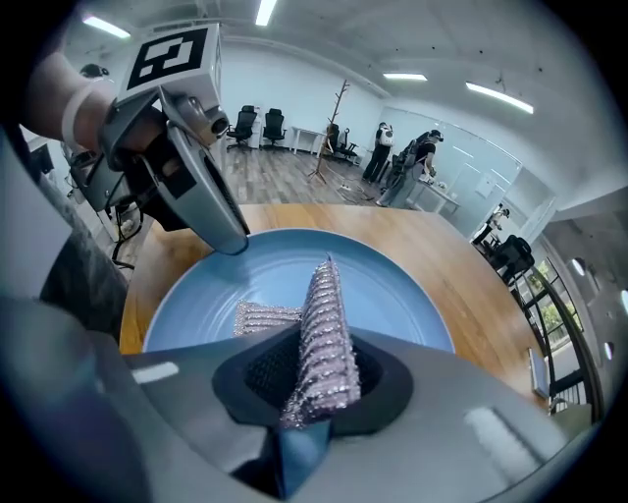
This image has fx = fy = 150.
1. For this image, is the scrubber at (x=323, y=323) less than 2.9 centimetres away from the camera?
No.
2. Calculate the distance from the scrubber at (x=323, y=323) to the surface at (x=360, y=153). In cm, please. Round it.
586
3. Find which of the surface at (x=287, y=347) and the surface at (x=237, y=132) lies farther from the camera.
surface at (x=237, y=132)
